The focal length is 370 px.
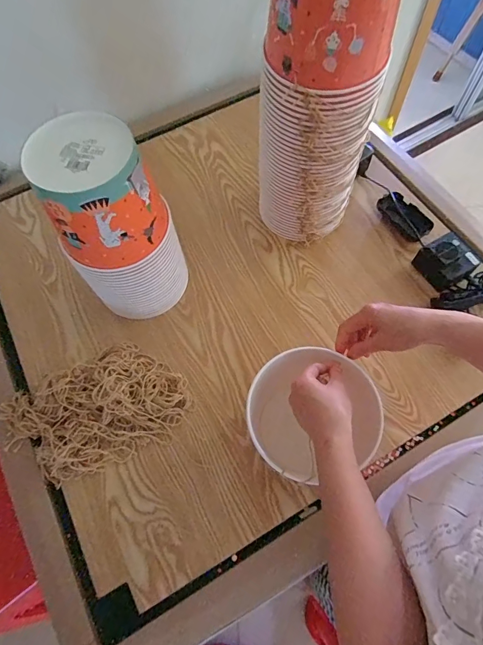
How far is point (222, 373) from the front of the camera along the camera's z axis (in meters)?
0.62

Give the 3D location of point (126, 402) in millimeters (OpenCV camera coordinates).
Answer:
(-173, 119, 561)

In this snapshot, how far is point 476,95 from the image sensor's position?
189.9 centimetres

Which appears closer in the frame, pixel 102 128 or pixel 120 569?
pixel 102 128

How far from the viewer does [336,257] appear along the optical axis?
2.284 feet

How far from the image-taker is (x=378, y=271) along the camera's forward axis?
26.78 inches

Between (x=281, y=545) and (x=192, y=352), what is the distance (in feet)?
1.03

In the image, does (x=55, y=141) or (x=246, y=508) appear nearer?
(x=55, y=141)

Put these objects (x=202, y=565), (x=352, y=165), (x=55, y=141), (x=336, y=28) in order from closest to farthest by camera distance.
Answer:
(x=336, y=28)
(x=55, y=141)
(x=202, y=565)
(x=352, y=165)

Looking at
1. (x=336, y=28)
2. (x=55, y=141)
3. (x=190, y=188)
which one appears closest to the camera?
(x=336, y=28)

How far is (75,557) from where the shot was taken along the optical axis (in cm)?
52.1

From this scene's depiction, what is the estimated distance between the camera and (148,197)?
18.85 inches

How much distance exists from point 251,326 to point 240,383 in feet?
0.34

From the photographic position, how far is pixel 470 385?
0.58 meters

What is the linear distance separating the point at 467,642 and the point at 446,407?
15.79 inches

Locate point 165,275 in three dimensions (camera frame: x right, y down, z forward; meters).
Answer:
(-0.132, -0.081, 0.652)

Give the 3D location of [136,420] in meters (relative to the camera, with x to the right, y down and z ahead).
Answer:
(-0.159, 0.148, 0.566)

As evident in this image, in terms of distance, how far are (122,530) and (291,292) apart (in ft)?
1.50

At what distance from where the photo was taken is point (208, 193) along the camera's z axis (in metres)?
0.77

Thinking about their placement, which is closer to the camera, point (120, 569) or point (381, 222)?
point (120, 569)

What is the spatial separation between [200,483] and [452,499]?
338 mm

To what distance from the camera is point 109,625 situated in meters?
0.48

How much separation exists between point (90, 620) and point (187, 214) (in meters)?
0.67
